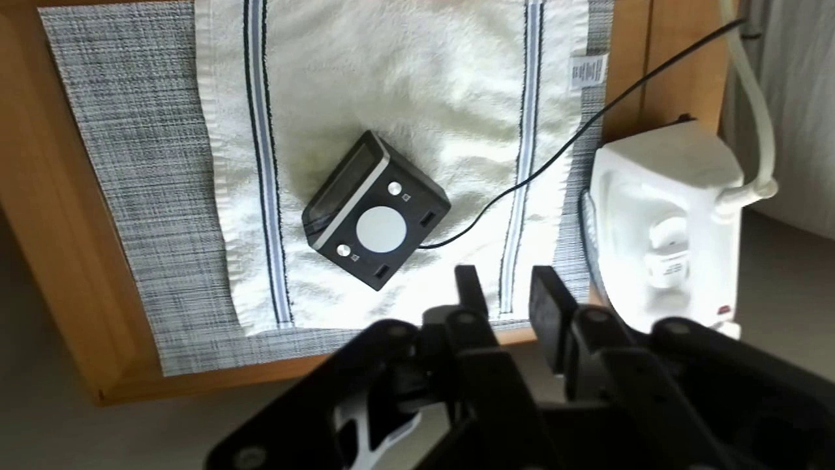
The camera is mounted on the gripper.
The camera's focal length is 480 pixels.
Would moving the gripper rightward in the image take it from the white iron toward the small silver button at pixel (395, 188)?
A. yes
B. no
B
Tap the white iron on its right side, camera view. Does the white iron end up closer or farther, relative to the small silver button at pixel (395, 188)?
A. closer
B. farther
A
